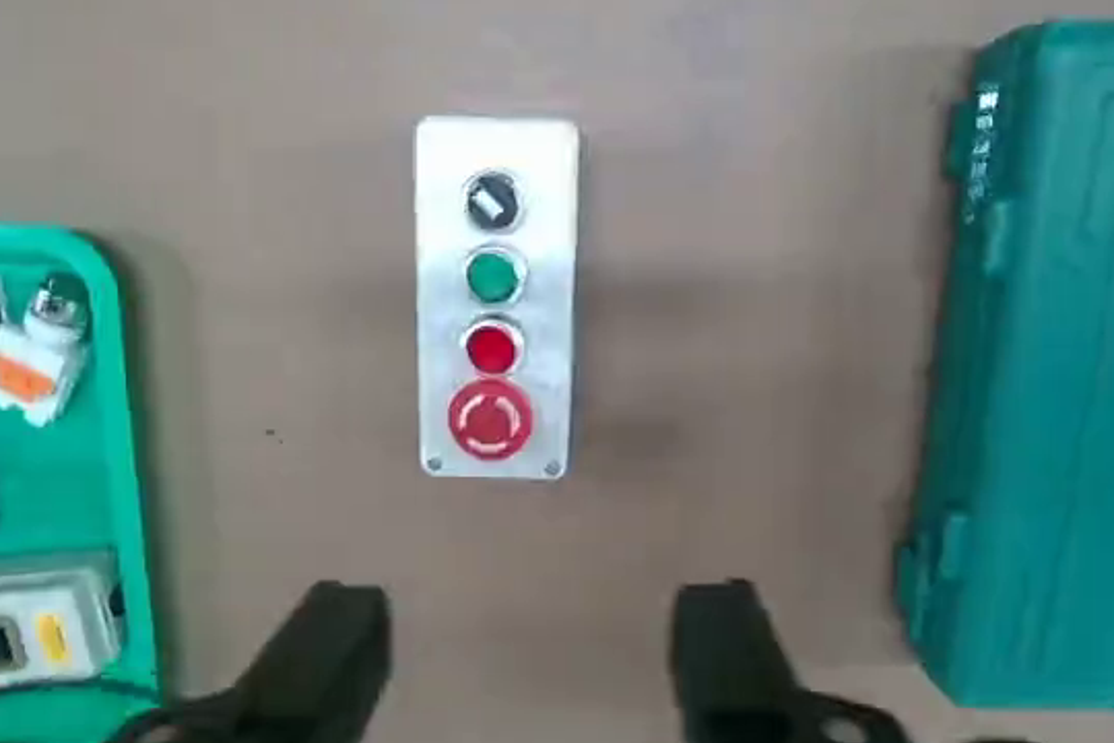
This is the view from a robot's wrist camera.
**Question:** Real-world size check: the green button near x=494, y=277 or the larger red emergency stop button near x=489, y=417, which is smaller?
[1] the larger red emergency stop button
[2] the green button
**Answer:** [2] the green button

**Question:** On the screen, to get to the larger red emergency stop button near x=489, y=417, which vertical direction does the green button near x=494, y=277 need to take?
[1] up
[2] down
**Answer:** [2] down

